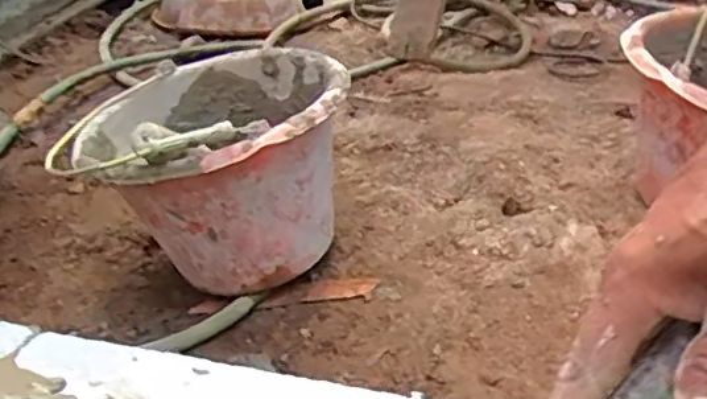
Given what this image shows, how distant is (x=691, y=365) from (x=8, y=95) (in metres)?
1.411

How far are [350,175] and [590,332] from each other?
0.806 metres

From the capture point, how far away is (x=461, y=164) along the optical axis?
42.68 inches

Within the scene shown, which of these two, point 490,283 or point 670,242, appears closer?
point 670,242

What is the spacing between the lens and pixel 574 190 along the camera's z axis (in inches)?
39.58

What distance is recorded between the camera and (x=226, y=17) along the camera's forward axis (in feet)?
5.442

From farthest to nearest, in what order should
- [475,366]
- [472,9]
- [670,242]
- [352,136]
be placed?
[472,9] → [352,136] → [475,366] → [670,242]

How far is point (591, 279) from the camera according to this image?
832mm

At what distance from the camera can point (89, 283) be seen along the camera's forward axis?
89.6cm

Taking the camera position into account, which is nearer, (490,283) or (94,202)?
(490,283)

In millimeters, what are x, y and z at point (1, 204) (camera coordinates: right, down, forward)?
(-495, 6, 1055)

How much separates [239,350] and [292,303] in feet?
0.294

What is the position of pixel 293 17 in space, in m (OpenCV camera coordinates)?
(-0.133, -0.402, 1.661)

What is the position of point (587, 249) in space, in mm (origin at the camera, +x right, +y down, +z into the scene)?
(271, 57, 868)

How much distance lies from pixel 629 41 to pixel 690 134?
0.130 m

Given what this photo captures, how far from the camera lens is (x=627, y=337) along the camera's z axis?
0.289m

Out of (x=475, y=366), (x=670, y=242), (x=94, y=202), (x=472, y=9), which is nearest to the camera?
(x=670, y=242)

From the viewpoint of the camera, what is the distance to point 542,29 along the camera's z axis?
1.605 meters

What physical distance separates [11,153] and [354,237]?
57.1 cm

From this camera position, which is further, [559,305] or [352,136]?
[352,136]

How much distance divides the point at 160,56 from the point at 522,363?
1105 millimetres

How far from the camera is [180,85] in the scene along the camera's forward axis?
939 millimetres

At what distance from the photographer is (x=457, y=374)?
2.463 feet
